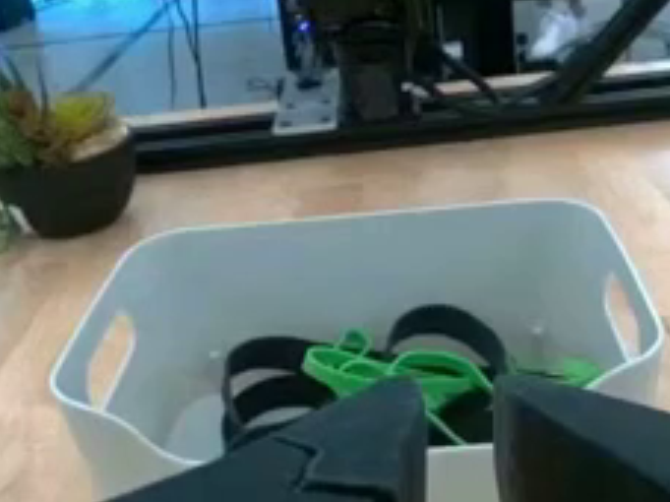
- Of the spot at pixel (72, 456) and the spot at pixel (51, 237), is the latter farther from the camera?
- Yep.
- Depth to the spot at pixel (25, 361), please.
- 0.499 m from the camera.
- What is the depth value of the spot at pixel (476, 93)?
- 0.785 m or so.
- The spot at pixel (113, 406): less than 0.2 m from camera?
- Nope.
